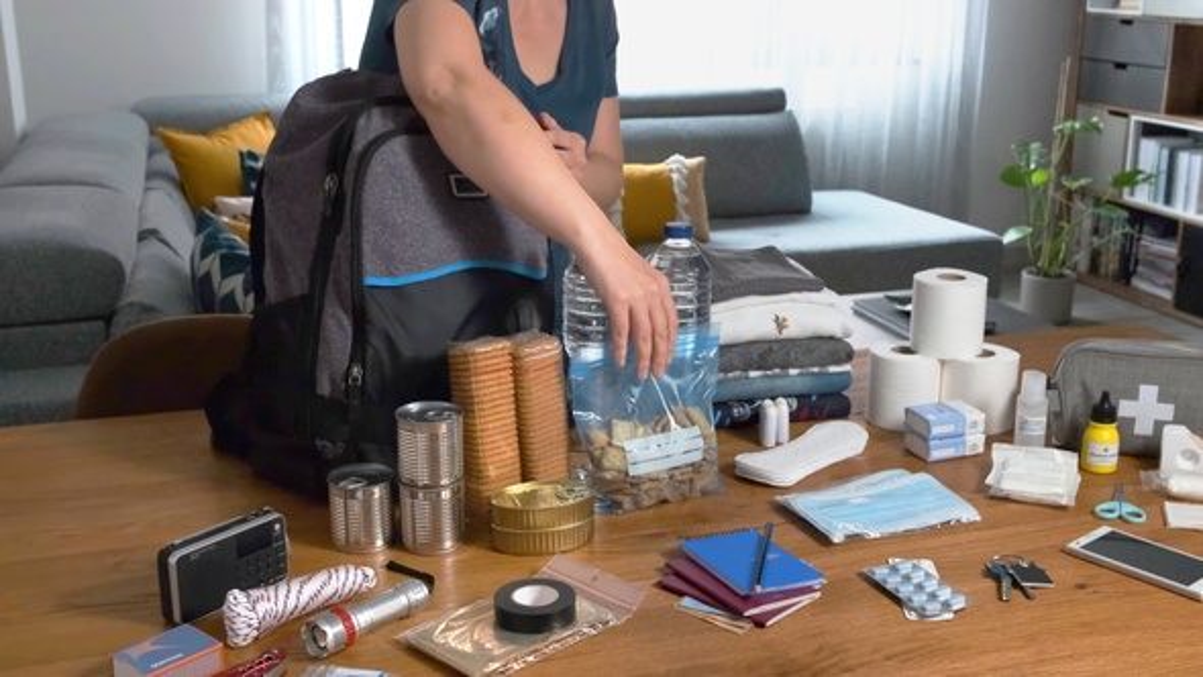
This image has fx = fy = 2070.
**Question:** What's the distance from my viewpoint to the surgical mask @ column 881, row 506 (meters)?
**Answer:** 1.899 m

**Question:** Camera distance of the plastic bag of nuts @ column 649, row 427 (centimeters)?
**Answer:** 191.3 cm

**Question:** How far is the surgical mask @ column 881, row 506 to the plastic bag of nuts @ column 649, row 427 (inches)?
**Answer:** 8.9 in

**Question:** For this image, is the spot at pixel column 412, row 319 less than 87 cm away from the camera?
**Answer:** Nope

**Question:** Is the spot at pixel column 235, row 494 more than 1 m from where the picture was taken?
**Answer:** Yep

